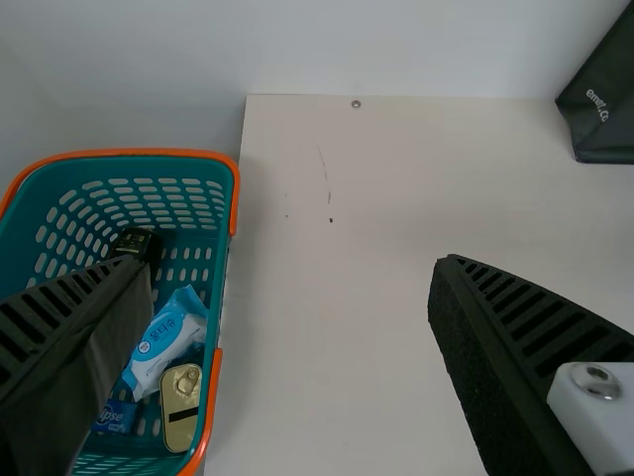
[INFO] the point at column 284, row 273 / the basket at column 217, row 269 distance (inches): 3
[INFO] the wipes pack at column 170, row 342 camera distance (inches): 20
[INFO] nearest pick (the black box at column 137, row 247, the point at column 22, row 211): point at column 22, row 211
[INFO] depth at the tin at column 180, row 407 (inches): 19
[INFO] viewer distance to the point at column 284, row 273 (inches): 18
